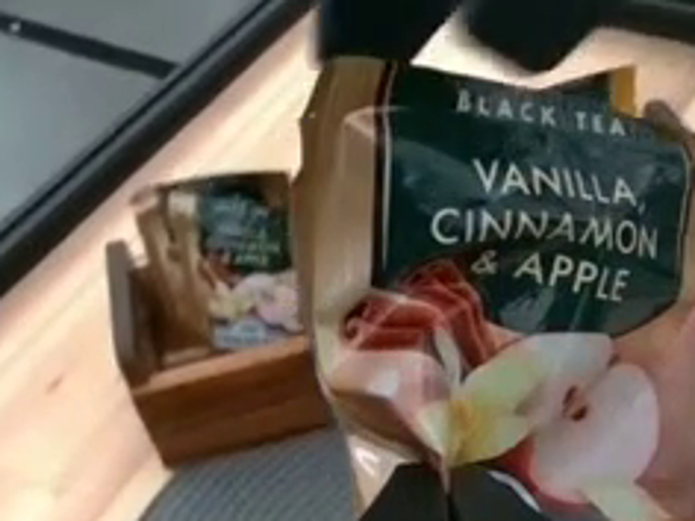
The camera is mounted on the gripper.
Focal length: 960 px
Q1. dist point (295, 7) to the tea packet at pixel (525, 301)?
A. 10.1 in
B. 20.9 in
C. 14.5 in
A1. B. 20.9 in

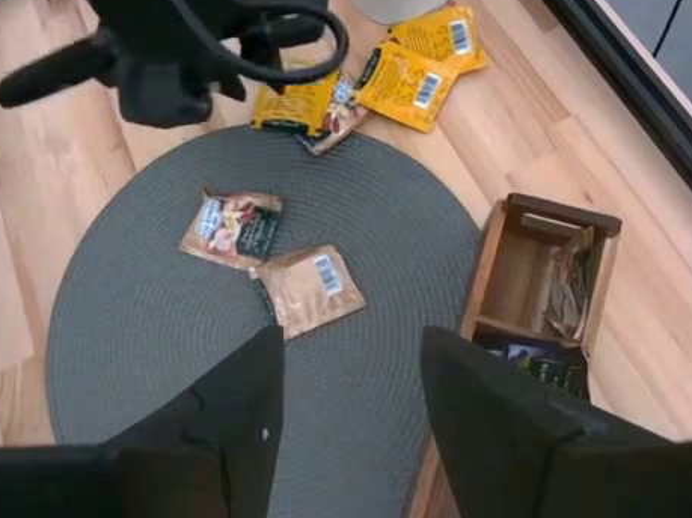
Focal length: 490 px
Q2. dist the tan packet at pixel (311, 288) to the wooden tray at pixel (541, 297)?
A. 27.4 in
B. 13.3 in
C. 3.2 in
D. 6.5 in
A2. D. 6.5 in

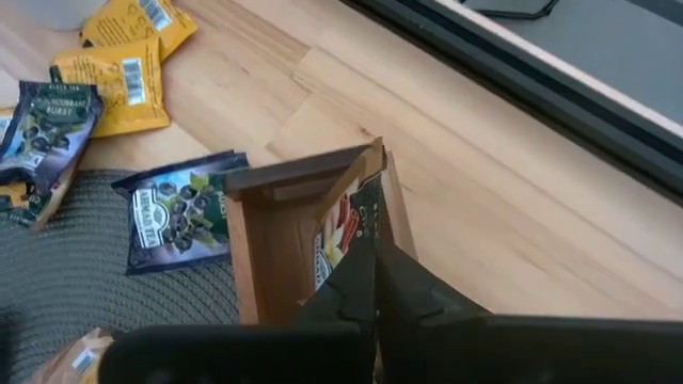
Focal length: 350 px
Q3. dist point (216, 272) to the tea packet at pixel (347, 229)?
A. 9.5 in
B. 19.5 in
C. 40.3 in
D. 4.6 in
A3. D. 4.6 in

